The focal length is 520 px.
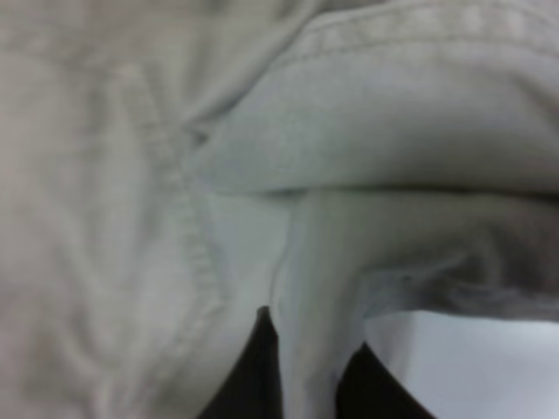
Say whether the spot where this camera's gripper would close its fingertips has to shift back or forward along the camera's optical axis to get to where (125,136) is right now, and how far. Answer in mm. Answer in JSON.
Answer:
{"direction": "forward", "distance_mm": 41}

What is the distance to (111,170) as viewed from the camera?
0.528 feet

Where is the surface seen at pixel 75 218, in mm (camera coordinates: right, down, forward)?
(-61, 2, 161)

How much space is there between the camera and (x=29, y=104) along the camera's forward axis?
0.484 feet

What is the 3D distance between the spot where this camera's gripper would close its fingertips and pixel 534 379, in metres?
0.05

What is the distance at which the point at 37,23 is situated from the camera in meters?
0.14

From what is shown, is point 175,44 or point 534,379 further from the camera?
point 175,44

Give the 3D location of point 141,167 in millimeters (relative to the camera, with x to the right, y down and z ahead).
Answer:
(-42, -14, 163)

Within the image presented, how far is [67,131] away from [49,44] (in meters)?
0.02

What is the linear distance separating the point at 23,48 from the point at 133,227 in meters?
0.06

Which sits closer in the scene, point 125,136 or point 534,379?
point 534,379

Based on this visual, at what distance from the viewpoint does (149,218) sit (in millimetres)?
168

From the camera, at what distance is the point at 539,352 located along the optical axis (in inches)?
3.77

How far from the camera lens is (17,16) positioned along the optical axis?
0.460 feet

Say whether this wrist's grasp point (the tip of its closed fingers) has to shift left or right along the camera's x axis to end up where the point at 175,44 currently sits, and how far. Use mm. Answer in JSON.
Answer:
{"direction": "left", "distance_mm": 35}

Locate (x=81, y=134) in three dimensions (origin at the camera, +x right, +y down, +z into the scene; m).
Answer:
(-0.057, -0.023, 0.156)

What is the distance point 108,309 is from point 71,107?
6.4 cm

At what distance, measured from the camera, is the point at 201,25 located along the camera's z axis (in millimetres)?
159

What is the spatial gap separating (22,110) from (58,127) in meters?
0.01

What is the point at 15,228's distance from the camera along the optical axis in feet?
0.51

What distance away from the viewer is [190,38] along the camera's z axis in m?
0.16

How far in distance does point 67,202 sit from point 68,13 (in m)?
0.05
